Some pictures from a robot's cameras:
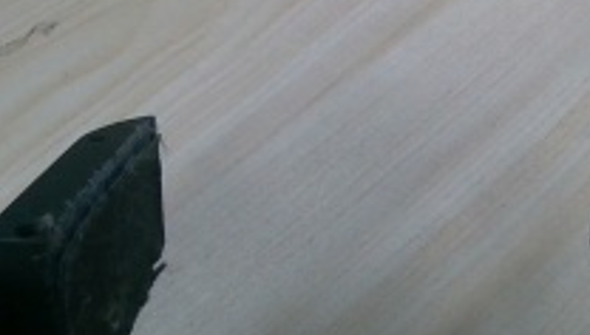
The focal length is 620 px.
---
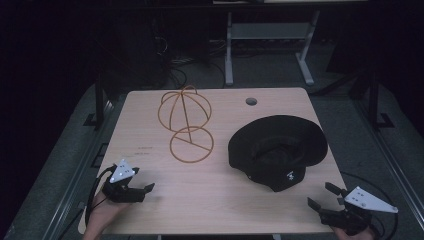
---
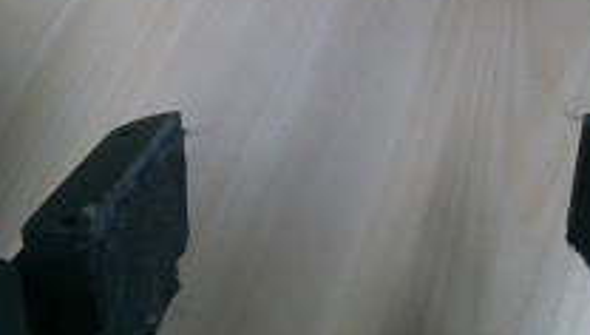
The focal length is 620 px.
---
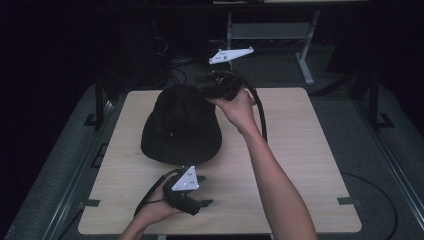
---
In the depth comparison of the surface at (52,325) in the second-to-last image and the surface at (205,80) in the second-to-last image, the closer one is the surface at (52,325) in the second-to-last image.
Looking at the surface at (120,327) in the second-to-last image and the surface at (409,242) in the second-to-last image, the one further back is the surface at (409,242) in the second-to-last image.
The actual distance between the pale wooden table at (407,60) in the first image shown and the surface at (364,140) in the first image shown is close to three centimetres.
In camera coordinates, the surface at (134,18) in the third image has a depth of twenty-one centimetres.
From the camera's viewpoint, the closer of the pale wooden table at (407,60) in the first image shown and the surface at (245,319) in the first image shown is the surface at (245,319) in the first image shown.
